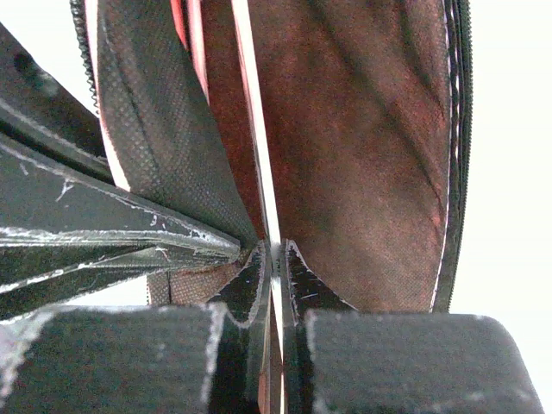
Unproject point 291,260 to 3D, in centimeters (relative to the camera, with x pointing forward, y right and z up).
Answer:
(11.6, 0.5, -1.8)

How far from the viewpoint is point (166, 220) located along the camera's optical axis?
3.87 inches

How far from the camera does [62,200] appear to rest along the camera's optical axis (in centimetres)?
7.2

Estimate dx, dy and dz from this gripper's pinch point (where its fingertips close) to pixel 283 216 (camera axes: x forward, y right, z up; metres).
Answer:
(0.064, 0.005, 0.011)

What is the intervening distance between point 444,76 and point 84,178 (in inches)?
8.31

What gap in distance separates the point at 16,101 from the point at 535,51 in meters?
0.364

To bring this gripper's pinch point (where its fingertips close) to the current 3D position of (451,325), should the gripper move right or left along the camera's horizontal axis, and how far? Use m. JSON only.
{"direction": "right", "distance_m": 0.019}

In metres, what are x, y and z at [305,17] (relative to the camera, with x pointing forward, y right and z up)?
(0.213, 0.018, 0.120)

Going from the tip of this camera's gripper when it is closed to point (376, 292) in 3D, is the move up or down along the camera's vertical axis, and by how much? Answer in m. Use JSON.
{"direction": "down", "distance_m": 0.039}

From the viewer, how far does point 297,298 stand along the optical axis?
0.084 m

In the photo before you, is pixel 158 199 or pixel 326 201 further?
pixel 326 201

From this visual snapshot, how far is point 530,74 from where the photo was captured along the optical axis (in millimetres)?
282

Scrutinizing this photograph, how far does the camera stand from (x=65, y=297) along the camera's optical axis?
106 millimetres

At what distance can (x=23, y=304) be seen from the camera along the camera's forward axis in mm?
99

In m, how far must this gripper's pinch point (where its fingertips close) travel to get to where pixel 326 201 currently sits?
0.078

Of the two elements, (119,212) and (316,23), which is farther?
(316,23)

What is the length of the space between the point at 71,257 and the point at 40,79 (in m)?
0.047

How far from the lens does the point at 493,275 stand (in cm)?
26.7

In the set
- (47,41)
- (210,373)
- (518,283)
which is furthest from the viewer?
(47,41)

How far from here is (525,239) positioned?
0.879 ft

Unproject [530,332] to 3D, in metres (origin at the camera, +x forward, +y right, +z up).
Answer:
(0.260, 0.199, -0.099)

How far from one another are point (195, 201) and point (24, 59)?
56 millimetres

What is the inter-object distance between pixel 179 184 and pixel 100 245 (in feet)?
0.093

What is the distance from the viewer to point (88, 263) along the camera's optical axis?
0.101 meters

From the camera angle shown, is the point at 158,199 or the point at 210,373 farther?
the point at 158,199

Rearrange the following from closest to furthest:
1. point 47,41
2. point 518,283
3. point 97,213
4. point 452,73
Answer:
point 97,213, point 452,73, point 518,283, point 47,41
